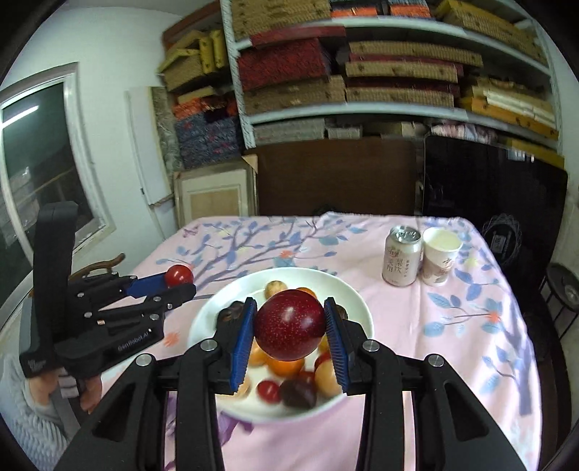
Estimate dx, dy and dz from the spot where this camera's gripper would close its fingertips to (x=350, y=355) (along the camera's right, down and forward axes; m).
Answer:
(0.020, 0.002, -0.057)

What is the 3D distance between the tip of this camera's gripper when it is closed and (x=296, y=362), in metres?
0.135

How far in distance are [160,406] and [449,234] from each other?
416 mm

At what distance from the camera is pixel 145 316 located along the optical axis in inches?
5.14

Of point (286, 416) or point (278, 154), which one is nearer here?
point (286, 416)

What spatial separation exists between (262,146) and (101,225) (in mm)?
1096

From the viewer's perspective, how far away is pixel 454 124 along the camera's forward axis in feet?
2.441

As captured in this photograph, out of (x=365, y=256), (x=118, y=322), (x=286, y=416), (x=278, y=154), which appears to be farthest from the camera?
(x=278, y=154)

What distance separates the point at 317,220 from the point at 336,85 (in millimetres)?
730

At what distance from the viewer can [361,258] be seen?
0.427 m

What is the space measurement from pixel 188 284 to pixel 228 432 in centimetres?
18.4

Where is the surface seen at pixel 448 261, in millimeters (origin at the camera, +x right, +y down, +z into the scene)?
(251, 21, 290)

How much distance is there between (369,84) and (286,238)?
2.867 ft

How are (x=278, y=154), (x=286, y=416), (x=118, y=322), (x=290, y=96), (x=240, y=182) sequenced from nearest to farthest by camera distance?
(x=118, y=322), (x=286, y=416), (x=290, y=96), (x=278, y=154), (x=240, y=182)

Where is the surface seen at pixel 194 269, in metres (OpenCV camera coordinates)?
(-0.222, 0.051, 0.477)

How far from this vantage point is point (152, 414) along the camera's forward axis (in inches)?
1.74

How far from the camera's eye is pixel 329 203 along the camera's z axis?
1110 millimetres

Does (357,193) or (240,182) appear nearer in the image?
(357,193)

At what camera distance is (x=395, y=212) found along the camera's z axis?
40.11 inches

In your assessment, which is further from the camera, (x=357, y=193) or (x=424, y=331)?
(x=357, y=193)

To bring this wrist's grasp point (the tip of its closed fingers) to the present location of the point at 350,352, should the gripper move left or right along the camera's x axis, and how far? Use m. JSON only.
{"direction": "right", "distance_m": 0.021}

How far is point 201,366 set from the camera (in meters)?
0.063

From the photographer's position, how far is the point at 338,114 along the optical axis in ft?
3.281

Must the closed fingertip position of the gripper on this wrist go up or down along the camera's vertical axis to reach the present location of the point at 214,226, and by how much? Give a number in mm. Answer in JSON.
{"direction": "up", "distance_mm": 98}

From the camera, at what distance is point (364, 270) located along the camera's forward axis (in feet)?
1.311

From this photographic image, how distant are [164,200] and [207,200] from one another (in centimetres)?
37.3

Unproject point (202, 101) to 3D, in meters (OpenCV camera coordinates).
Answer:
(-0.600, -0.987, 1.190)
